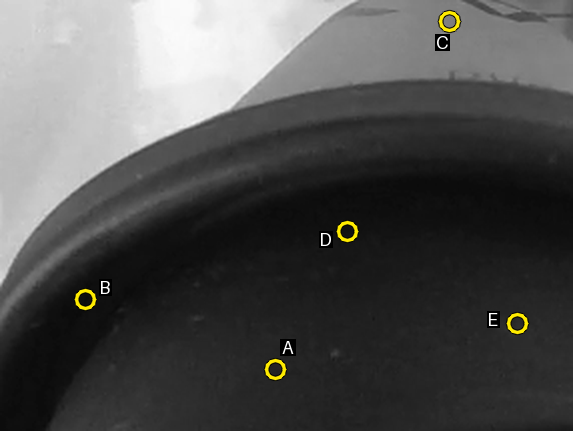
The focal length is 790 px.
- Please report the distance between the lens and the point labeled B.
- 73 mm.
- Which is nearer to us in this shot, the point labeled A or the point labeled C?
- The point labeled A.
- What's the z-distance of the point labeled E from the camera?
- 55 mm.
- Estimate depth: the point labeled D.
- 63 mm.
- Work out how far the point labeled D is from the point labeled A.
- 12 mm.
